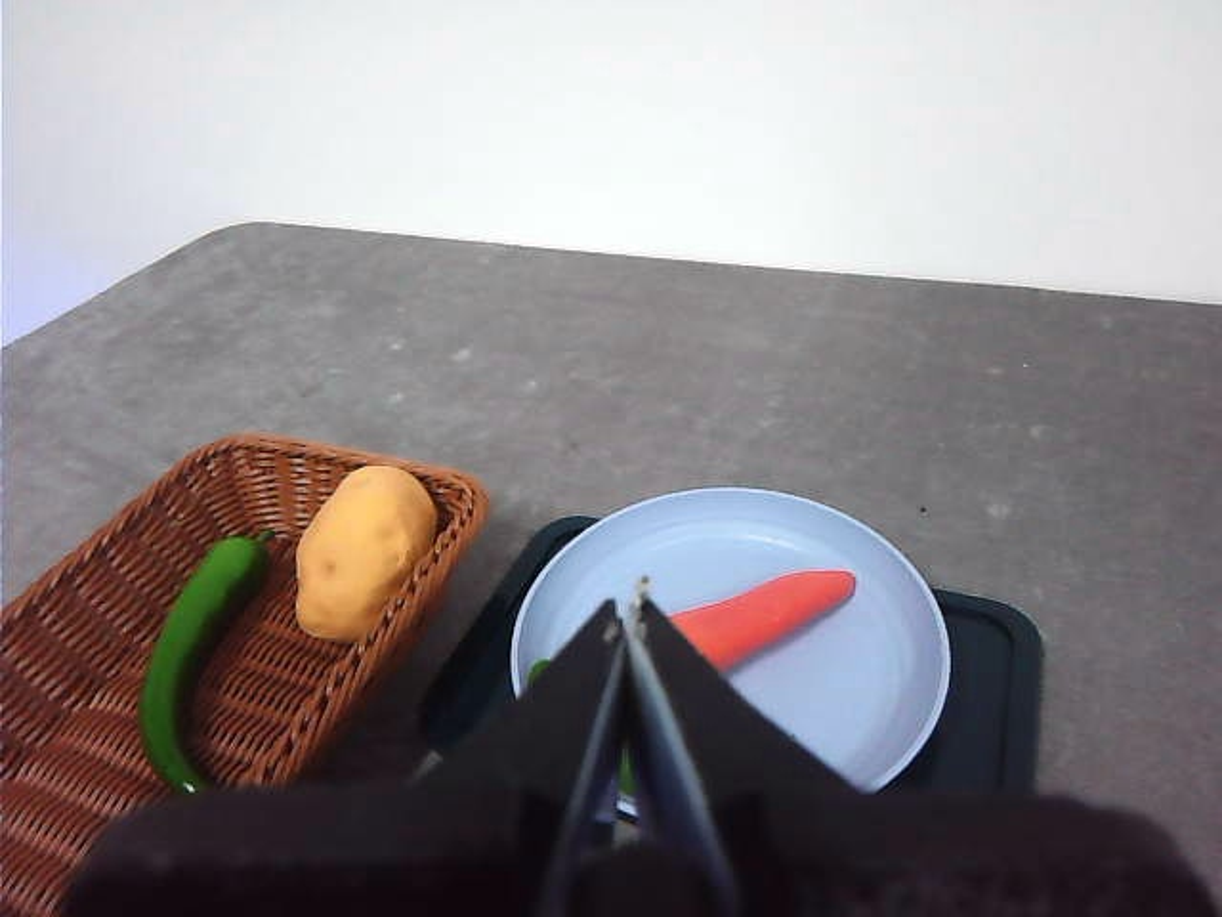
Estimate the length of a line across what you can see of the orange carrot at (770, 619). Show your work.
Real span ≈ 2.8 cm
Endpoints: (758, 585), (778, 641)
Span in pixels = √((778 - 758)² + (641 - 585)²) = 59 px
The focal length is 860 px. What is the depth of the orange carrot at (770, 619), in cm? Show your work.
Distance from the camera = focal length × real span / span in pixels = 860 × 2.8 / 59 = 40.8 cm
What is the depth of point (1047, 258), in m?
0.675
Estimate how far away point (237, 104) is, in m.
0.896
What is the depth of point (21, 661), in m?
0.411
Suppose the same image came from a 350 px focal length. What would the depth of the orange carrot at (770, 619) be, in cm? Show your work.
Distance from the camera = focal length × real span / span in pixels = 350 × 2.8 / 59 = 16.6 cm
